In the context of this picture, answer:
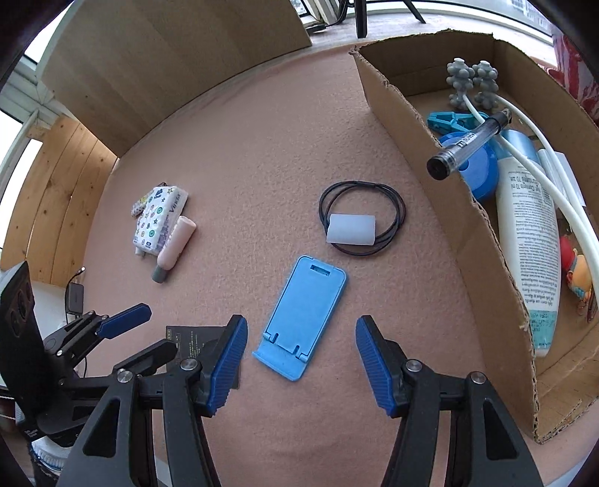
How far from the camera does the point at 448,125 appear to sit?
0.120 m

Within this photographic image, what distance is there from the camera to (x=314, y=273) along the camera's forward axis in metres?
0.150

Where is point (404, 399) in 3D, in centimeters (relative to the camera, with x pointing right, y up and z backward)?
(3.5, -4.7, -6.2)

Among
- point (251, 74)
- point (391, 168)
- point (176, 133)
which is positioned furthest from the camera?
point (176, 133)

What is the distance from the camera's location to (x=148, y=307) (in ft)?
0.573

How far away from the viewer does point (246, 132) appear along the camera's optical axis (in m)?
0.226

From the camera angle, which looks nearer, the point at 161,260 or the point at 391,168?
the point at 391,168

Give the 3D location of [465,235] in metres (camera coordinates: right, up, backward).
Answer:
(0.081, 0.012, -0.092)

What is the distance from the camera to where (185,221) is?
0.650 ft

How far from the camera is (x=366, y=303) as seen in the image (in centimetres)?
13.8

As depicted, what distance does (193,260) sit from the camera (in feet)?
0.672

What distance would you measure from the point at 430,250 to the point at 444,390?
90mm

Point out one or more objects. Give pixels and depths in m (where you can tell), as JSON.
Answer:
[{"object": "open cardboard box", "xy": [482, 239], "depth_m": 0.073}, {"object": "white cap", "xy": [349, 229], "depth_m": 0.140}, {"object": "blue phone stand", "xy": [304, 314], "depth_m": 0.146}, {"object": "white-handled massager", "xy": [460, 76]}, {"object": "lotion bottle", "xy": [531, 239]}, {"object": "pen", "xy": [467, 144], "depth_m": 0.072}]

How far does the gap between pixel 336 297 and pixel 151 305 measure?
8.18 inches

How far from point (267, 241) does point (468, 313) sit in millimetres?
150

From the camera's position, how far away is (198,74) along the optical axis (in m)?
0.288

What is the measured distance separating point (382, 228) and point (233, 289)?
0.395 feet

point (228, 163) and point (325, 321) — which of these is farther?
point (228, 163)
